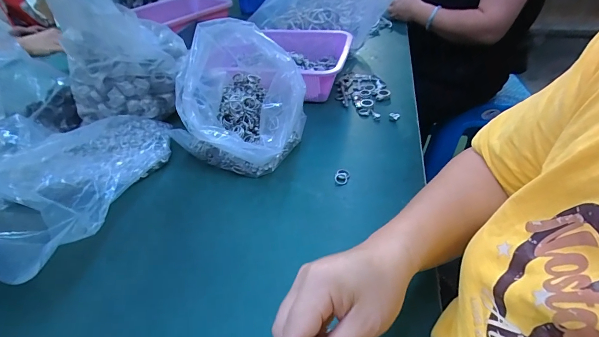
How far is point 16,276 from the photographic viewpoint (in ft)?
1.06

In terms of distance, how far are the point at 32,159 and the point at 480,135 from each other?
509 millimetres

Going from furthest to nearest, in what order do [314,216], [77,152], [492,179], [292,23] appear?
[292,23]
[77,152]
[314,216]
[492,179]

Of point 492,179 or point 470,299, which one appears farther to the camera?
point 492,179

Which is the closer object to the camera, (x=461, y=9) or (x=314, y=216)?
(x=314, y=216)

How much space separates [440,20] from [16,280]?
954 millimetres

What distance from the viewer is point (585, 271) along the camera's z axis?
0.524ft

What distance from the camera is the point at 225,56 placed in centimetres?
51.9

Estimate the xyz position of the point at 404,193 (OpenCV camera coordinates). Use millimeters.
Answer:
(148, 36, 443)

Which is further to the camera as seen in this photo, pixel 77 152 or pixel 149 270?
pixel 77 152

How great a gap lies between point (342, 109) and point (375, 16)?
1.206 feet

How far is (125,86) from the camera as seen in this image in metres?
0.53

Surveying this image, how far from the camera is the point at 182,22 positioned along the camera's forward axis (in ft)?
2.59

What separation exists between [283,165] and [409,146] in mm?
209

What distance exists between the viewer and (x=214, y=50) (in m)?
0.50

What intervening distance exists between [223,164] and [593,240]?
0.44m

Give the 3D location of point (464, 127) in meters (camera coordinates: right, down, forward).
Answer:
(0.527, -0.132, 0.999)

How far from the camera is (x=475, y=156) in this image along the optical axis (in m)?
0.32

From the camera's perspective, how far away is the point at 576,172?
0.17 metres

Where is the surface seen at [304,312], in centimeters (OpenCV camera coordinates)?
(0.3, 9.3, 20.2)

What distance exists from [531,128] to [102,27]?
0.56 metres

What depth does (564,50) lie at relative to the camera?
164.0cm

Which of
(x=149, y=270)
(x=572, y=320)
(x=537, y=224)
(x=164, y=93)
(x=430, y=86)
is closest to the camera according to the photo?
(x=572, y=320)
